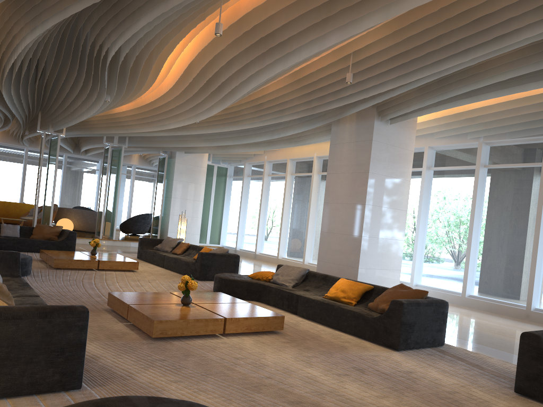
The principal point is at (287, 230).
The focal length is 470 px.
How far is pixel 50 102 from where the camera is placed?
515 inches

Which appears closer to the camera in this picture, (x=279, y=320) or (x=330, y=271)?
(x=279, y=320)

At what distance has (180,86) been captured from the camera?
32.5 feet

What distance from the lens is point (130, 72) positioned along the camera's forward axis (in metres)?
10.4

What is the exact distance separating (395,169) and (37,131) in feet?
41.7

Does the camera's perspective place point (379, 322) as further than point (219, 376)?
Yes

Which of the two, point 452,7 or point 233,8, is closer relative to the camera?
point 452,7

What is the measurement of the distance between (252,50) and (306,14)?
1487mm

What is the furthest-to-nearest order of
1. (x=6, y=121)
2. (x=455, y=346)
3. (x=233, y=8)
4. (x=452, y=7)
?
1. (x=6, y=121)
2. (x=233, y=8)
3. (x=455, y=346)
4. (x=452, y=7)

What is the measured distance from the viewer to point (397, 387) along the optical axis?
4056 mm

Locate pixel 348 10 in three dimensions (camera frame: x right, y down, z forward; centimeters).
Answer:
(67, -241, 515)

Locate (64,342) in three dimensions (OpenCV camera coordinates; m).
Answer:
(-1.49, 0.74, 3.13)

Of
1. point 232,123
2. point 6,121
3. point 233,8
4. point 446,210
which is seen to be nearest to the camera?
point 233,8

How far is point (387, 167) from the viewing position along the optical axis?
30.8 feet

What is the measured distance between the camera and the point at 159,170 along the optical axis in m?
17.5

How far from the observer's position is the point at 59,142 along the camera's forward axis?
14.8 m

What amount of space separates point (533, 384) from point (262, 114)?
8.00 meters

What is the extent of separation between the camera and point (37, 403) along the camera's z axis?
2.97m

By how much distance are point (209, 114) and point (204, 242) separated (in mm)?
8587

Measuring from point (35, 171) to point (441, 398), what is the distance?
70.9 ft

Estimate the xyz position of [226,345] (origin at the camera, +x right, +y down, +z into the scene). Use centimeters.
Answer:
(-63, 117, 481)

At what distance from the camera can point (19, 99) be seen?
12.3 meters

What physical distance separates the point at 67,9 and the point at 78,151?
17355 millimetres
